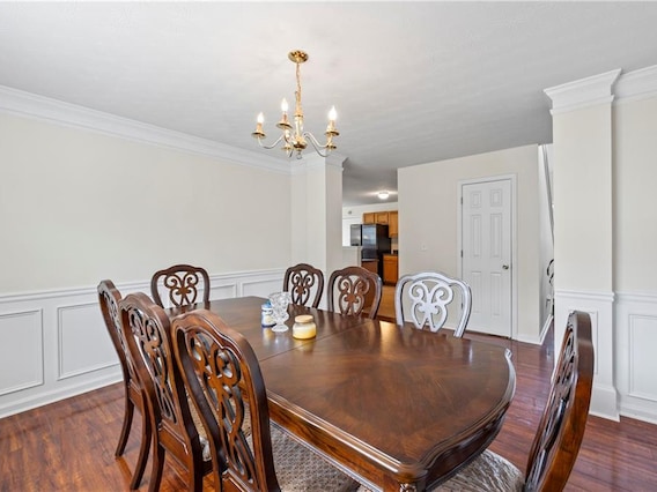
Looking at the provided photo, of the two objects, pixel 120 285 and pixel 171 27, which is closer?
pixel 171 27

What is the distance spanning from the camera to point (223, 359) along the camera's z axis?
92 centimetres

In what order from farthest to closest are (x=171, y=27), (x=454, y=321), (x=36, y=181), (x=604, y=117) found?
1. (x=454, y=321)
2. (x=36, y=181)
3. (x=604, y=117)
4. (x=171, y=27)

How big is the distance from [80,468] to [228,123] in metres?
2.62

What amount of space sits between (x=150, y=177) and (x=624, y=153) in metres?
3.84

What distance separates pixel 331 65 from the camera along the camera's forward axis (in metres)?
1.95

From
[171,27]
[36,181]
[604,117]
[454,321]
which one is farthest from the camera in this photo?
[454,321]

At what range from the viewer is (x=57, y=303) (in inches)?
104

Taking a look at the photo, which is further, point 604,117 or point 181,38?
point 604,117

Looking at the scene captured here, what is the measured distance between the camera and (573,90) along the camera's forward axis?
2167mm

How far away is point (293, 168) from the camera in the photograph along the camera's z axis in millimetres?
4428

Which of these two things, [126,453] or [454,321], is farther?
[454,321]

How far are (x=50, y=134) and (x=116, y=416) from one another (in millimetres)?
2178

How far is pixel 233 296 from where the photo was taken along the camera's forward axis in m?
3.80

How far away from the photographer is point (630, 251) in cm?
213

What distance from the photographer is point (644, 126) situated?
208 centimetres

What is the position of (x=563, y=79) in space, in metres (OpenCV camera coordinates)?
(1.57, -1.11, 2.09)

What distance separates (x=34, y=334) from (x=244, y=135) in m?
2.37

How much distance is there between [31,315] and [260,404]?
2653 millimetres

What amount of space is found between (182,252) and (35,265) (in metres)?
1.11

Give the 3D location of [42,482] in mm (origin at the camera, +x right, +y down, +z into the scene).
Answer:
(-1447, 1201, 1719)

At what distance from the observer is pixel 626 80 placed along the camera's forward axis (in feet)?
6.78

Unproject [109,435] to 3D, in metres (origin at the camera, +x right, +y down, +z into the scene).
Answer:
(-1.37, 1.19, 2.10)
